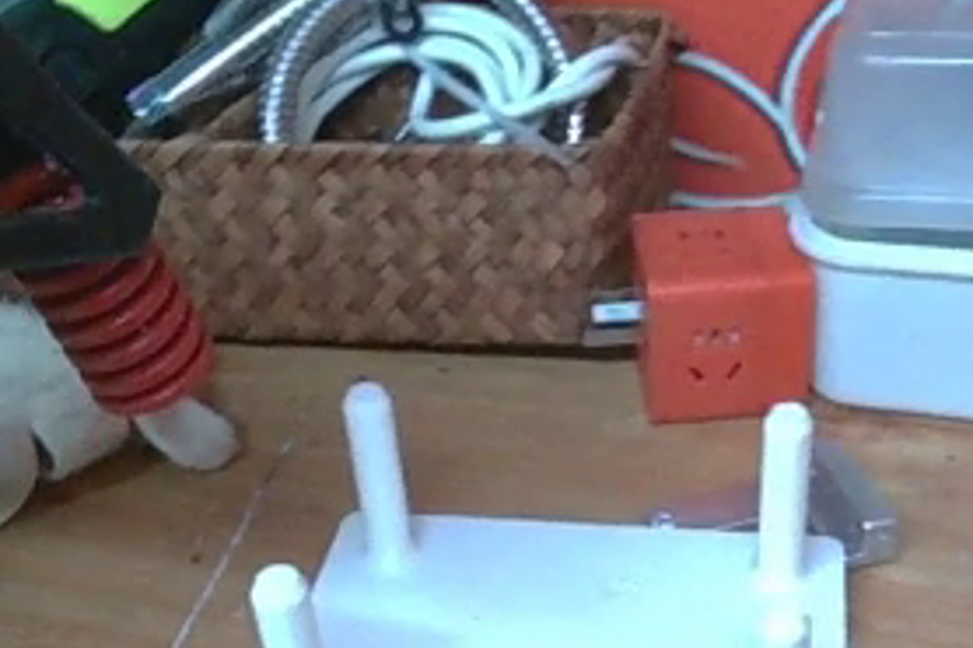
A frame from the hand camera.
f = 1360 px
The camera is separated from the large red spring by 11.2 inches.
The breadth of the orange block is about 2.3 inches.
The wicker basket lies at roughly 19.9 inches from the camera.
